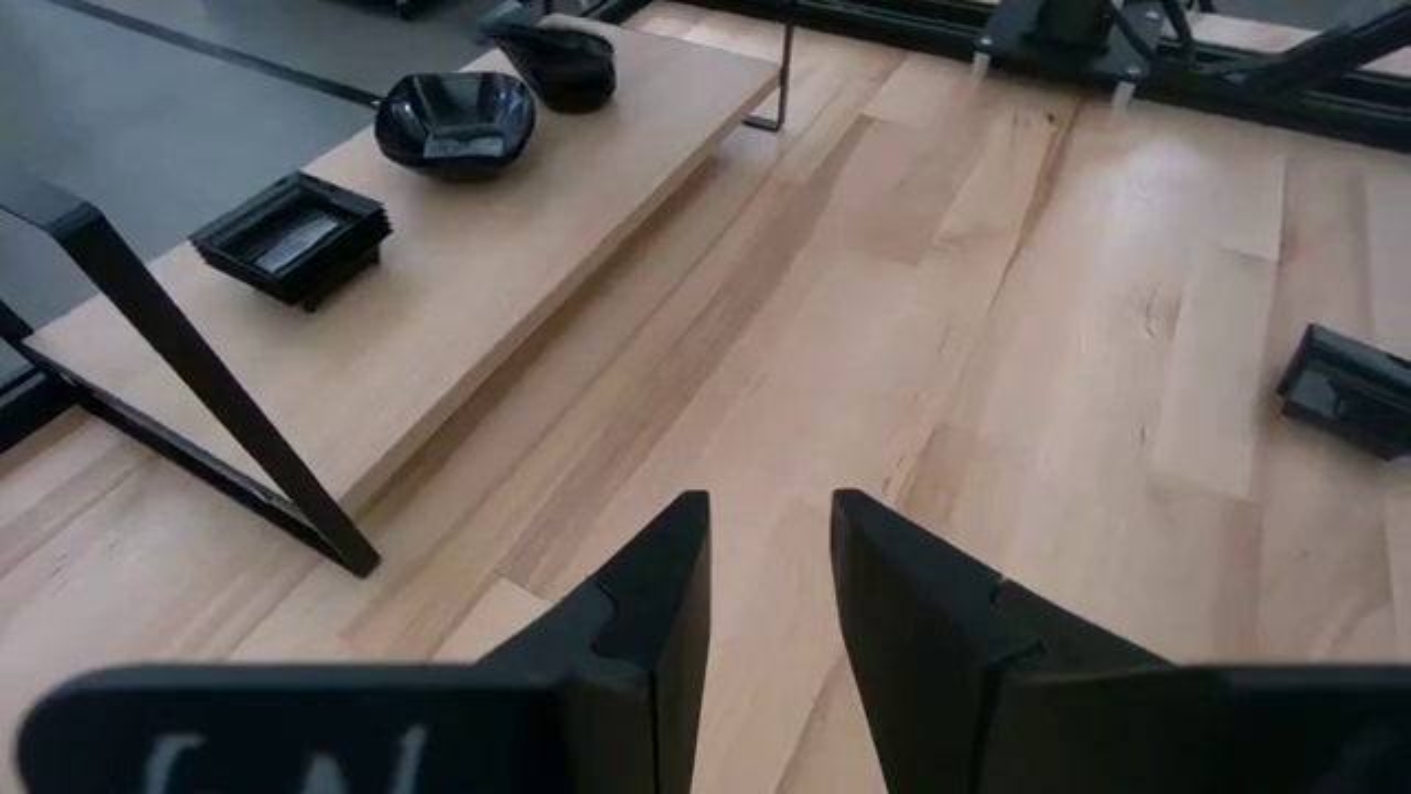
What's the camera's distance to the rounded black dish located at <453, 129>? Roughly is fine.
39 cm
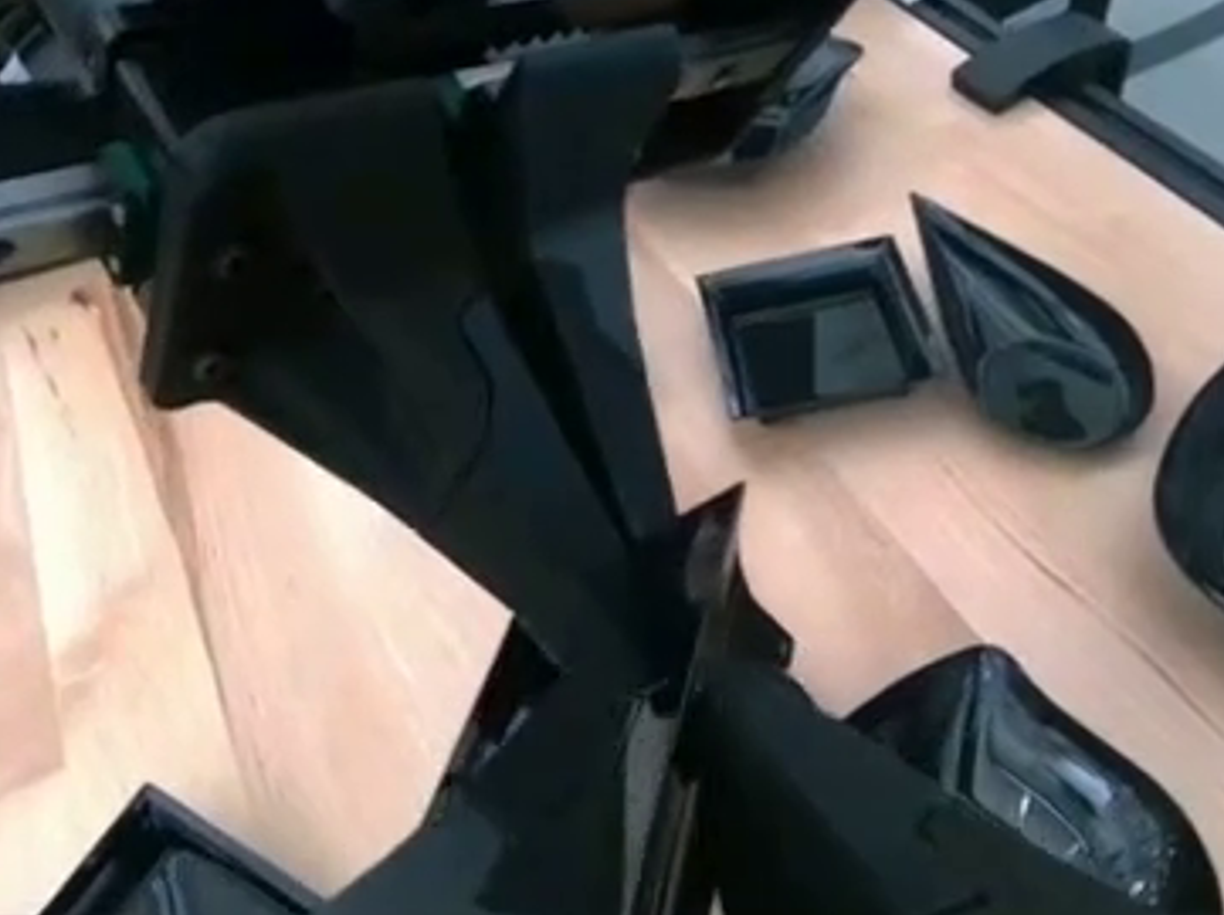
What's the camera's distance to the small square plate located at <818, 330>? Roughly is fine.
34 cm
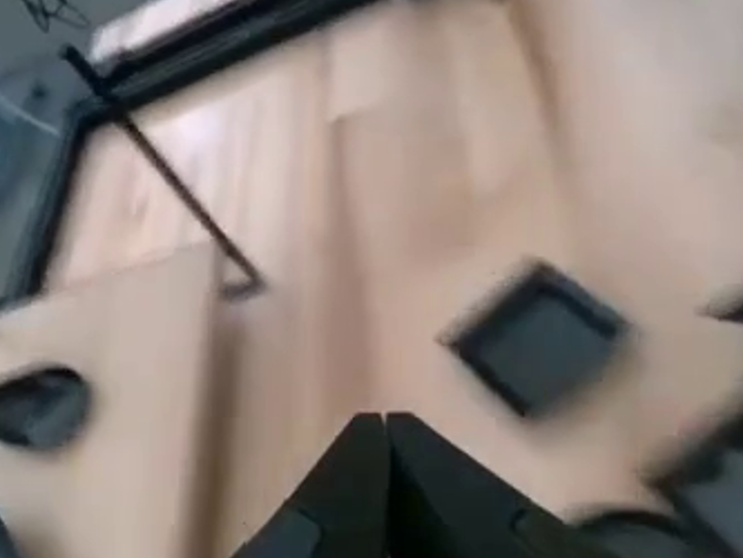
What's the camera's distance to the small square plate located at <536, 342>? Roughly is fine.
33 cm
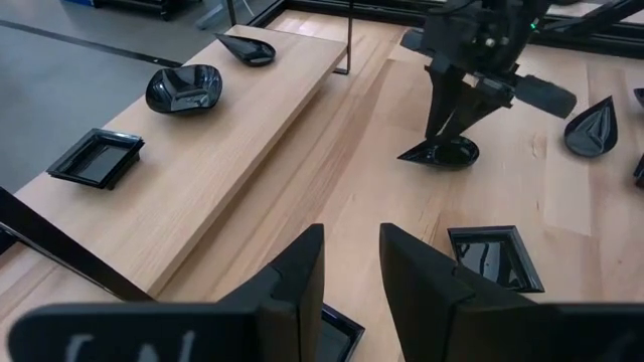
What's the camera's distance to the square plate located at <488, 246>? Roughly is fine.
29 cm
